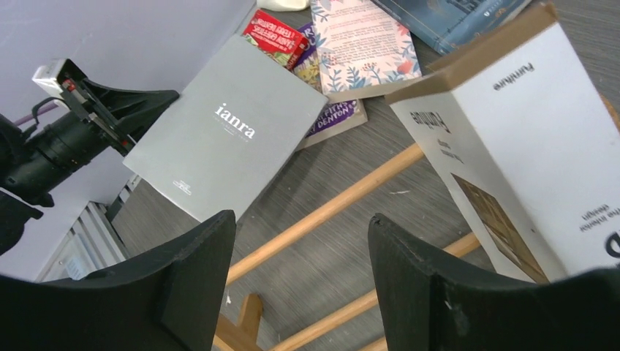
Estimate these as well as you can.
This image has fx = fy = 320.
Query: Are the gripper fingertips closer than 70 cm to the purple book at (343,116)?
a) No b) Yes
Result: b
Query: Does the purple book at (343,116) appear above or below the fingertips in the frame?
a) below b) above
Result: b
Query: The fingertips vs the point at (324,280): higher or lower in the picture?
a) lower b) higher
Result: b
